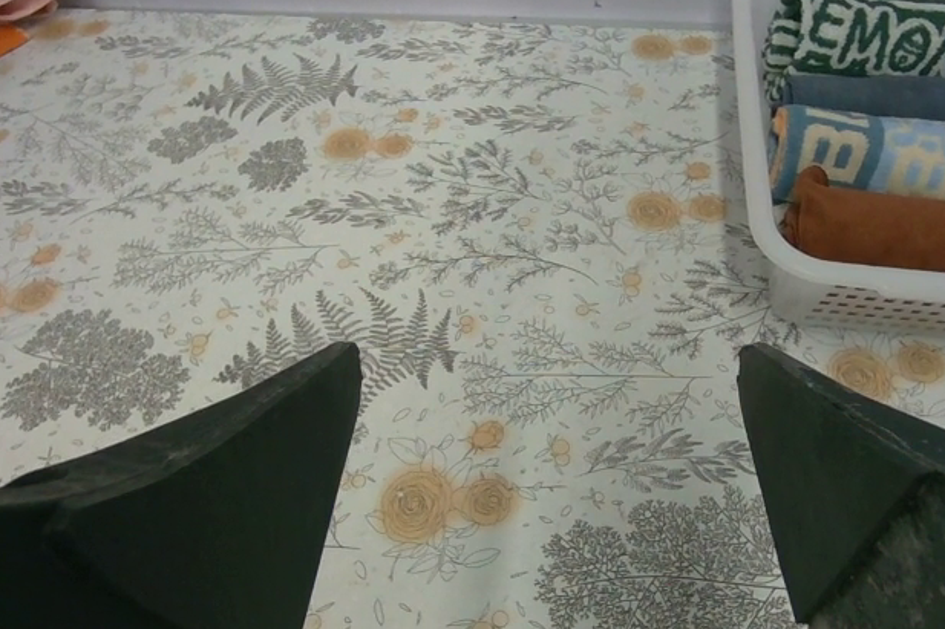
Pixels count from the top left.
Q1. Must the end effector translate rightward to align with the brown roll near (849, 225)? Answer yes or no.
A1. Yes.

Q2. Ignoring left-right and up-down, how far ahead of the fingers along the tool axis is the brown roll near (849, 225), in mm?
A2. 181 millimetres.

